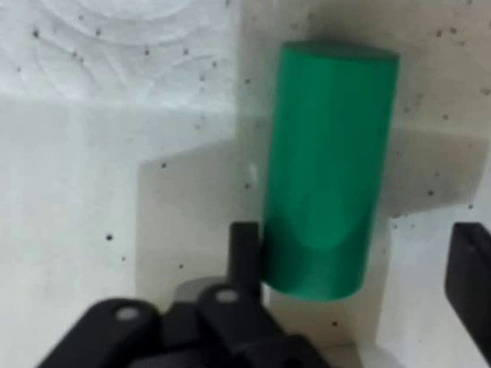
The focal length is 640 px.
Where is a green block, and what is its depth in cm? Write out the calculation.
Pixel: (330, 162)
Opposite edges: (265, 163), (381, 179)
Size in pixels = sqrt((381 - 265)^2 + (179 - 163)^2) = 117 px
Real size: about 2.8 cm
Distance from the camera = focal length * real size / size in pixels = 640 * 2.8 / 117 = 15.3 cm
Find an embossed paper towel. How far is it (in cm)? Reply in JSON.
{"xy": [23, 33], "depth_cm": 16.0}
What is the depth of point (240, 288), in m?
0.128
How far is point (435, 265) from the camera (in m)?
0.186
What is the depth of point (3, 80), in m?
0.164
